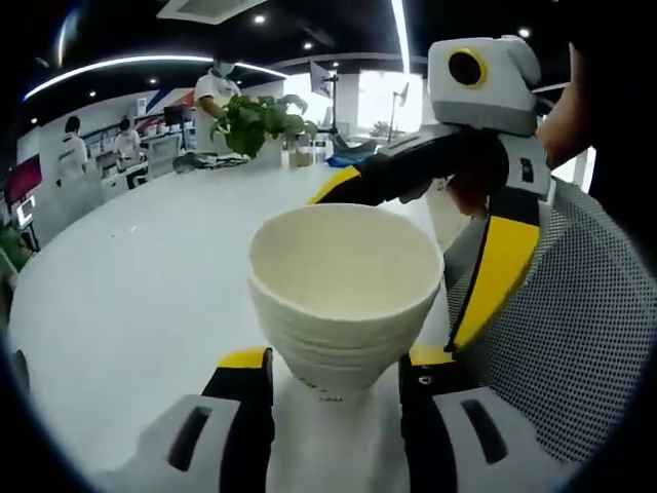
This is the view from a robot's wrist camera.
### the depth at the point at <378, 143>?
It's 314.1 cm away.

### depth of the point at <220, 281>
22.3 cm, roughly.

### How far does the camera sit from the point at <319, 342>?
Around 5.7 cm.

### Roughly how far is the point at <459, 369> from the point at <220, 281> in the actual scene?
Roughly 23.8 cm.

